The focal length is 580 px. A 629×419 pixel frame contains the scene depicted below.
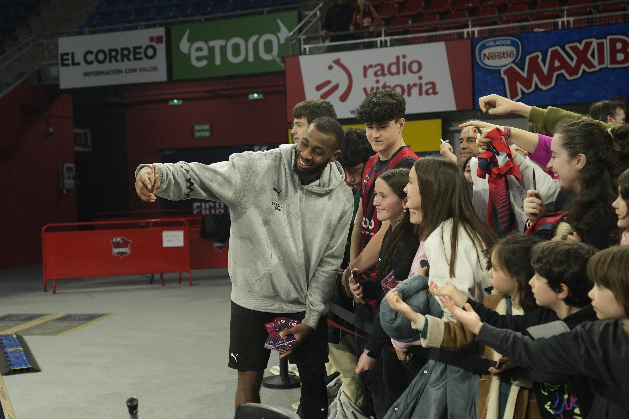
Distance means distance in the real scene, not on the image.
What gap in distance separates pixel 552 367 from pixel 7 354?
5314 mm

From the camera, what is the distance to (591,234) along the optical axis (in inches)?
85.1

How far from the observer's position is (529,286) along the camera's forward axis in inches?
82.0

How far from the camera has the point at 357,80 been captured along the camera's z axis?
969 centimetres

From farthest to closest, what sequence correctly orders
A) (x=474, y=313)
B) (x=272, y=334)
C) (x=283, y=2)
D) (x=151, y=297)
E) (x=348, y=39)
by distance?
(x=283, y=2), (x=348, y=39), (x=151, y=297), (x=272, y=334), (x=474, y=313)

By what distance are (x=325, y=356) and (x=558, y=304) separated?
1475 millimetres

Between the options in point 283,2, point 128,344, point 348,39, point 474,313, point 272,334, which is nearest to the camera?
point 474,313

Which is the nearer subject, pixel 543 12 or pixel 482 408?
pixel 482 408

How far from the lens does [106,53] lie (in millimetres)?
12359

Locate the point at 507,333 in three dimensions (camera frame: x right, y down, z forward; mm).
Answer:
(623, 402, 1856)

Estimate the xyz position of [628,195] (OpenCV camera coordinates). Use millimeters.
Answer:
(1024, -46, 1877)

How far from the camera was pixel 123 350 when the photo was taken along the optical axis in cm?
561

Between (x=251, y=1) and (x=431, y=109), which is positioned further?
(x=251, y=1)

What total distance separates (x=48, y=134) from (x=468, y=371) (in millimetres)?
14083

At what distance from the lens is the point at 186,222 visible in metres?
9.39

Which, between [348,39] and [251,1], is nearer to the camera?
[348,39]

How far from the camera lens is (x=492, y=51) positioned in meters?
9.06

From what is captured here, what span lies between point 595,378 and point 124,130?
16.2 meters

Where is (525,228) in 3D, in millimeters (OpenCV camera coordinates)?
(1071, 95, 2918)

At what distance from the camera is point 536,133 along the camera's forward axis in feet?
8.63

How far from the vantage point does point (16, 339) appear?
607 centimetres

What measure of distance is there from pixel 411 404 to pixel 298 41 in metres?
9.18

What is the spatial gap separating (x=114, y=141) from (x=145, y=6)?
13.0 ft
